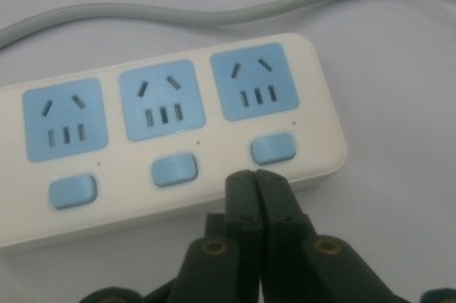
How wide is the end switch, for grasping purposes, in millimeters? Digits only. 11
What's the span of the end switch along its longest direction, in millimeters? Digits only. 19
